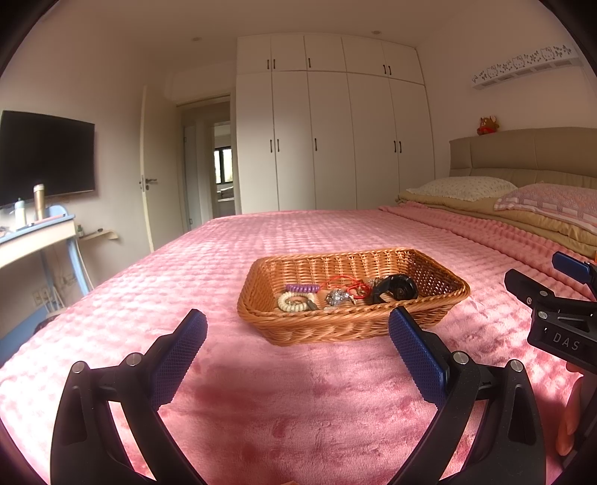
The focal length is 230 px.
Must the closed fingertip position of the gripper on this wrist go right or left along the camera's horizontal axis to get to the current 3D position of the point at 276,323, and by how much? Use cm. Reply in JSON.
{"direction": "left", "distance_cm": 2.0}

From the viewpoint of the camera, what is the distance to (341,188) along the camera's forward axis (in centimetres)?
214.4

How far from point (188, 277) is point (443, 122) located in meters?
2.569

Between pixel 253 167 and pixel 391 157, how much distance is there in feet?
4.520

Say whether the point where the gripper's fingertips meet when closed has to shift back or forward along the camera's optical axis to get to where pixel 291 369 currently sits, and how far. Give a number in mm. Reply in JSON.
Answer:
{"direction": "forward", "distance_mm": 82}

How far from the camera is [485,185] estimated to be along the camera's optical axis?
2.831 feet

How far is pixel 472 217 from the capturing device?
81.8 cm

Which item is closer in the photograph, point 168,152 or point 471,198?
point 471,198

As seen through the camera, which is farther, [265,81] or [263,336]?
[265,81]

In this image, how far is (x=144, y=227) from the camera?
1893 mm

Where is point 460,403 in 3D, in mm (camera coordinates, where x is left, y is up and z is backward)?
(-46, -44, -41)

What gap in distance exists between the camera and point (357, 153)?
6.761ft

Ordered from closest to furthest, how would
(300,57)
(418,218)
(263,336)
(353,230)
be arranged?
(263,336), (353,230), (418,218), (300,57)

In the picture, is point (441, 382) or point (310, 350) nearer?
point (441, 382)

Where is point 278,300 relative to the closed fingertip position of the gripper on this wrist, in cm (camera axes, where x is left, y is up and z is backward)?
(2.7, -4.1, -19.1)

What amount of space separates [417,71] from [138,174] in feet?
10.560

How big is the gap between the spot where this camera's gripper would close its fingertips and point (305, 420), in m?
0.109

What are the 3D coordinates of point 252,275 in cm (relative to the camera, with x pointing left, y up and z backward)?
(6.4, -3.9, -31.5)

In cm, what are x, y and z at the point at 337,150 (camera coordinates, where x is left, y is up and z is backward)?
(-37.5, 92.2, -204.6)

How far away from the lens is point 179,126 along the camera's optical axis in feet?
7.955

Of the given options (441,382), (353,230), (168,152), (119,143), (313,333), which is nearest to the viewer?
(441,382)

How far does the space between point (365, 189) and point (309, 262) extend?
1980 millimetres

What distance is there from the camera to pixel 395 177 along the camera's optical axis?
2.142 m

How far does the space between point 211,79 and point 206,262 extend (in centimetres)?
273.4

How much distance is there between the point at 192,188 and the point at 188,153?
2.061 ft

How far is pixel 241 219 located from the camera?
123.7 cm

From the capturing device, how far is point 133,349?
0.218 metres
